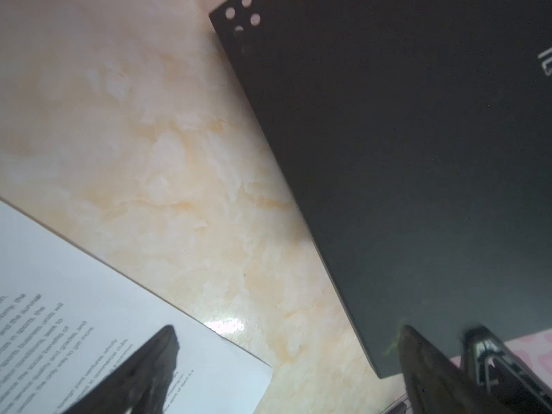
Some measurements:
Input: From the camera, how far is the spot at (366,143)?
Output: around 6.1 in
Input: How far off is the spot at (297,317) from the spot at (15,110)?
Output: around 12.0 in
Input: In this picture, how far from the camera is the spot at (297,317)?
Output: around 11.8 in
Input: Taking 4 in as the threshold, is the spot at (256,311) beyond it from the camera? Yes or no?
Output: yes
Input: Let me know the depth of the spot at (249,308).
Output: around 9.9 in
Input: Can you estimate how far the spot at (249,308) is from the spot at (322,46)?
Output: around 9.2 in
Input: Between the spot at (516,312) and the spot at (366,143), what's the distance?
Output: around 6.0 in
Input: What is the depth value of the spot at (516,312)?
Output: around 6.1 in
